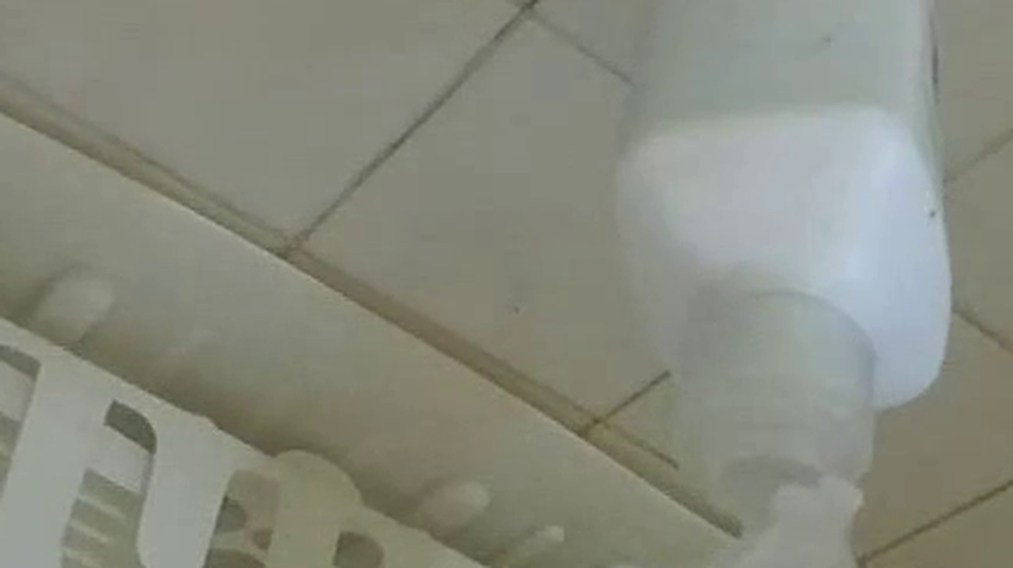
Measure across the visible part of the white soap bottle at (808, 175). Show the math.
Real span ≈ 4.8 cm
Edge pixels: (619, 183), (937, 170)
Apparent span = √((937 - 619)² + (183 - 170)²) = 318 px
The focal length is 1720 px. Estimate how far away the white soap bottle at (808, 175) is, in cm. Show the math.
Distance from the camera = focal length × real span / apparent span = 1720 × 4.8 / 318 = 26.0 cm
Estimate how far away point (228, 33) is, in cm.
41.6
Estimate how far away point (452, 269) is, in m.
0.474
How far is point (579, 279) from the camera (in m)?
0.473
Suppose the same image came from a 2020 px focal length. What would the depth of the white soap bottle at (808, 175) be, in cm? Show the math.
Distance from the camera = focal length × real span / apparent span = 2020 × 4.8 / 318 = 30.5 cm
